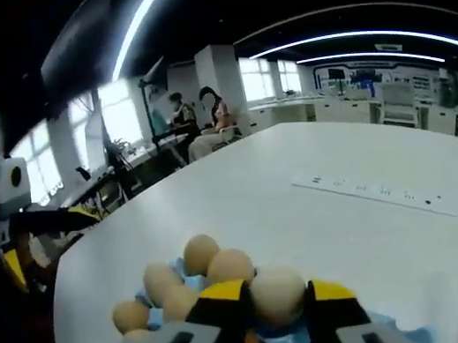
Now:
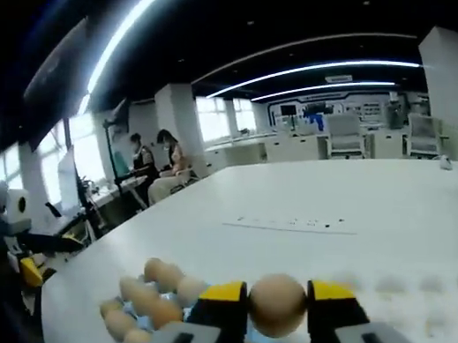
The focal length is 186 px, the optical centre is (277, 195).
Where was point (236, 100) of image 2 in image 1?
[281, 62]
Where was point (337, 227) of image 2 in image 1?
[437, 204]
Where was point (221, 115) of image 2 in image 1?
[266, 76]
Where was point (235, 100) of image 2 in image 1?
[279, 62]
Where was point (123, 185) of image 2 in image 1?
[161, 143]
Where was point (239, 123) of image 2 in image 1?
[284, 85]
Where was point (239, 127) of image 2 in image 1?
[284, 88]
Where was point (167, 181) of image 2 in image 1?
[209, 138]
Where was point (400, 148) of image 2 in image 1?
[453, 128]
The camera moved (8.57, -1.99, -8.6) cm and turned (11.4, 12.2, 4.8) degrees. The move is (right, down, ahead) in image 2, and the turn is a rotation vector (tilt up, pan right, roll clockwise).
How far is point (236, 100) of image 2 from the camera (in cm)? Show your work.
In image 1: (281, 62)
Lens distortion: too large to triangulate
Depth by eye ~ 559.9 cm
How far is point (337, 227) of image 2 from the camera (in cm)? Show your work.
In image 1: (437, 204)
Lens distortion: too large to triangulate
Depth by eye ~ 33.4 cm
